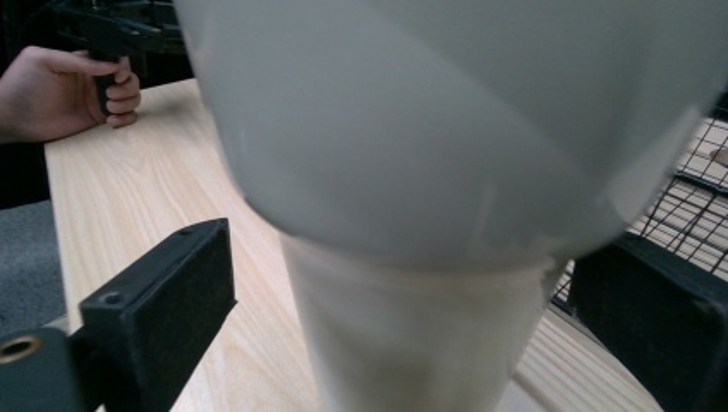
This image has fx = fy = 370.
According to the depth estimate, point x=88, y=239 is 27cm from the camera.
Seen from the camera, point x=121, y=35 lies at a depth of 34cm.
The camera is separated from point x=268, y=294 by 23cm.
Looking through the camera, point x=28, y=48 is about 34cm away.
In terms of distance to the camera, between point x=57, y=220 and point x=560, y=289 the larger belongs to point x=57, y=220.
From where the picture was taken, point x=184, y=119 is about 43cm away.
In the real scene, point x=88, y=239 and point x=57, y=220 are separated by 4cm, point to point.
